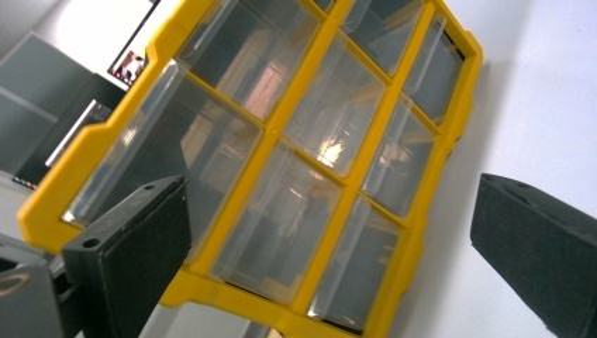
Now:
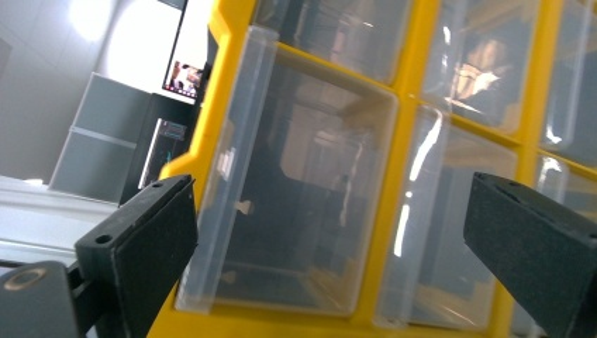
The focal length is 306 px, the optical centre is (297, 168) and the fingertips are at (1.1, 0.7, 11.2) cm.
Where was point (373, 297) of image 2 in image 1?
[207, 261]
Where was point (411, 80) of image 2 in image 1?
[277, 123]
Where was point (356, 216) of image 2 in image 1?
[213, 204]
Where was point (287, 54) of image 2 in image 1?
[194, 81]
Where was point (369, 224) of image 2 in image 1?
[218, 210]
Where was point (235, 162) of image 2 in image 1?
[135, 137]
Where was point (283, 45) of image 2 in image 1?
[192, 75]
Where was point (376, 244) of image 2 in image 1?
[220, 228]
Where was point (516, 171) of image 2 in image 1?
[337, 202]
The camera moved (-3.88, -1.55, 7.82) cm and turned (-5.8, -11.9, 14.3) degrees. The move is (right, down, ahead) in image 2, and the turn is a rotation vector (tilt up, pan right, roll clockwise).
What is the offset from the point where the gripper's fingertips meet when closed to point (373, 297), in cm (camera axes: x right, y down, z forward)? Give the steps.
Same point in image 1: (207, 261)
Lens distortion: small
Corrected for the turn = (207, 261) rotated by (5.8, 11.9, -14.3) degrees = (294, 236)
Parallax in x = 294 - 373 = -79 px
Pixels from centre = 294 - 297 = -3 px
Depth = (focal length · move right - pixels from centre · move ahead) / parallax = (306 · (-3.88) - (-3) · 7.82) / (-79) = (-1187.28 - (-23.46)) / (-79) = -1163.82 / (-79) = 14.7 cm
Right of the camera = (x - centre x) · depth / focal length = (373 - 297) · 14.7 / 306 = 3.7 cm
Down from the camera = (y - centre y) · depth / focal length = (297 - 168) · 14.7 / 306 = 6.2 cm
Offset = (right, down, depth) - fingertips = (3.7, 6.2, 14.7) - (1.1, 0.7, 11.2) = (2.6, 5.5, 3.5) cm
Between the fingers? no
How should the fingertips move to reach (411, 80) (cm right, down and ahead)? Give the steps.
Same point in image 1: (277, 123)
Lens distortion: small
Corrected for the turn = (277, 123) rotated by (5.8, 11.9, -14.3) degrees = (326, 89)
Parallax in x = 326 - 411 = -85 px
Pixels from centre = 326 - 297 = 29 px
Depth = (focal length · move right - pixels from centre · move ahead) / parallax = (306 · (-3.88) - 29 · 7.82) / (-85) = (-1187.28 - 226.78) / (-85) = -1414.06 / (-85) = 16.6 cm
Right of the camera = (x - centre x) · depth / focal length = (411 - 297) · 16.6 / 306 = 6.2 cm
Down from the camera = (y - centre y) · depth / focal length = (80 - 168) · 16.6 / 306 = -4.8 cm
Offset = (right, down, depth) - fingertips = (6.2, -4.8, 16.6) - (1.1, 0.7, 11.2) = (5.1, -5.5, 5.4) cm
Between the fingers? no
